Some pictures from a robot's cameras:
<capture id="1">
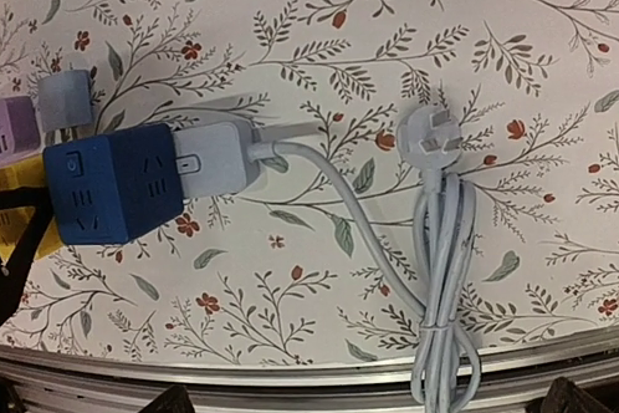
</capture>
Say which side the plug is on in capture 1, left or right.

left

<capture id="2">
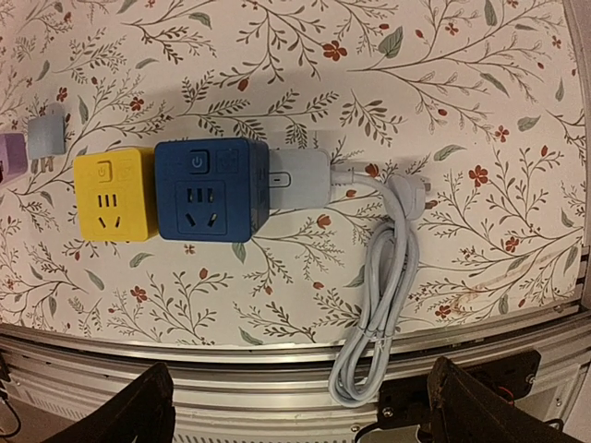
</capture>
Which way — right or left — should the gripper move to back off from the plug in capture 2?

left

